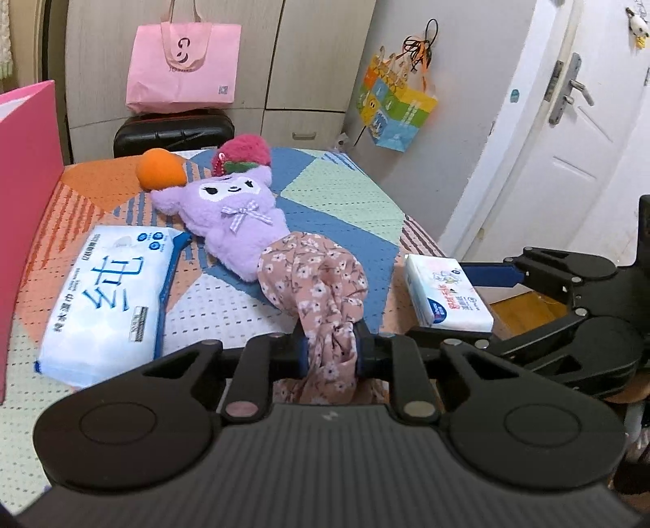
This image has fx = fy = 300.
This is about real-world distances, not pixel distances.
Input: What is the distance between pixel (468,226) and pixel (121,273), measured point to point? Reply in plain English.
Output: 84.2 cm or so.
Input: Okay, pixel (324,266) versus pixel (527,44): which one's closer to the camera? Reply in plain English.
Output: The nearer one is pixel (324,266).
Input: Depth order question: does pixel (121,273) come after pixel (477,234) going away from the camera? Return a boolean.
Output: false
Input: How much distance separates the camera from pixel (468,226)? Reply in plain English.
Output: Roughly 80.3 cm from the viewpoint.
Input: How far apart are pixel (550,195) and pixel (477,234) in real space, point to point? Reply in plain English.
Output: 33.2 cm or so.
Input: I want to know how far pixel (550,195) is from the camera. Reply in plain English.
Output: It's roughly 81.2 cm from the lens.
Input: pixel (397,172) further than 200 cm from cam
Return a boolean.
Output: false
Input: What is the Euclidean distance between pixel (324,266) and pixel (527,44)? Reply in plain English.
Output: About 72.3 cm, straight-line.
